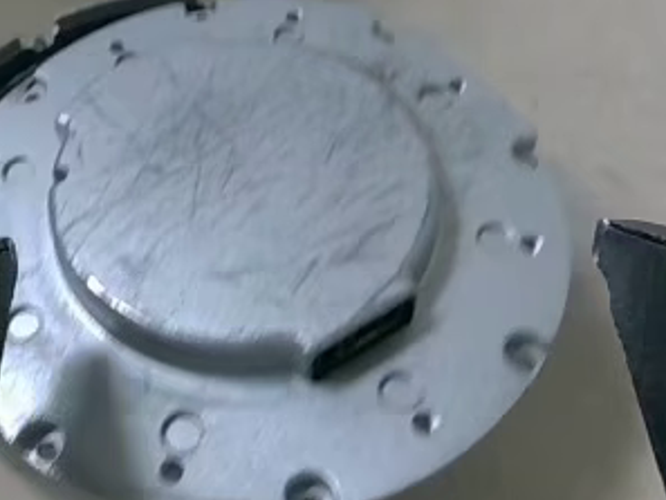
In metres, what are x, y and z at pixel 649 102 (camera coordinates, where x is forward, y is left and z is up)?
(0.180, -0.061, 0.029)

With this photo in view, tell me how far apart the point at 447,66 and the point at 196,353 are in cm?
6.2

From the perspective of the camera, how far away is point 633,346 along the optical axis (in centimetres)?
9.9

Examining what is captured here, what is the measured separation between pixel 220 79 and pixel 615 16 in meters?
0.109

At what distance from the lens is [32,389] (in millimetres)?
111

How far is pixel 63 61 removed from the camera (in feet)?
0.435

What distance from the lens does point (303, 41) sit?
132mm

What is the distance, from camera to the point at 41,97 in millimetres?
127

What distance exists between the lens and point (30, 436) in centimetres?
10.7

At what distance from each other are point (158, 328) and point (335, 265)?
0.024 m

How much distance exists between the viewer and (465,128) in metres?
0.133

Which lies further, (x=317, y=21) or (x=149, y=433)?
(x=317, y=21)

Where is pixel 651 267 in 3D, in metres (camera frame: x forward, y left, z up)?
(0.095, -0.032, -0.002)

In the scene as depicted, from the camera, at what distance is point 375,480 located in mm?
104

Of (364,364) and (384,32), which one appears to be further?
(384,32)

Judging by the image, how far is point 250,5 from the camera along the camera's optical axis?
0.135 m

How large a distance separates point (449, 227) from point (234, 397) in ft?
0.124

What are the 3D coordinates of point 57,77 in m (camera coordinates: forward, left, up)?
(0.130, 0.042, 0.026)

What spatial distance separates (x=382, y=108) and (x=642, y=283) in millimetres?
39

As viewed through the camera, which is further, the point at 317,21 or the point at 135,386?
the point at 317,21

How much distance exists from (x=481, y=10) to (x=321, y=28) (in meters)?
0.070
